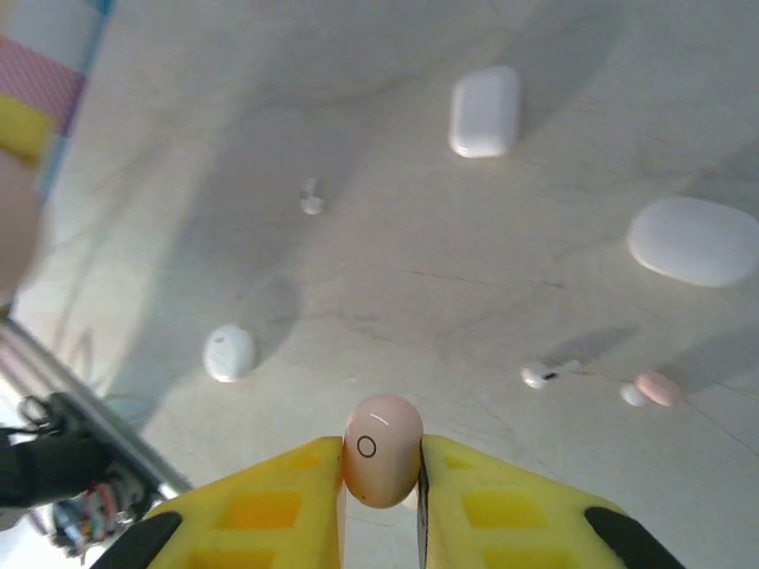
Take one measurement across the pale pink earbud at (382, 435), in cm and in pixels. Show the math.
Physical span ≈ 2.0 cm
Endpoints: (379, 508), (385, 395)
Apparent span = √((385 - 379)² + (508 - 395)²) = 113 px
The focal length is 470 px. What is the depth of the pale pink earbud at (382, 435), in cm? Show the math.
Distance from the camera = focal length × physical span / apparent span = 470 × 2.0 / 113 = 8.3 cm
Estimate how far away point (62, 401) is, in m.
0.523
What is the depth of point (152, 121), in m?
0.512
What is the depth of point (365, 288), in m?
0.354
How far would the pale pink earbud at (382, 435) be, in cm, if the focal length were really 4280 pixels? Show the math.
Distance from the camera = focal length × physical span / apparent span = 4280 × 2.0 / 113 = 75.8 cm
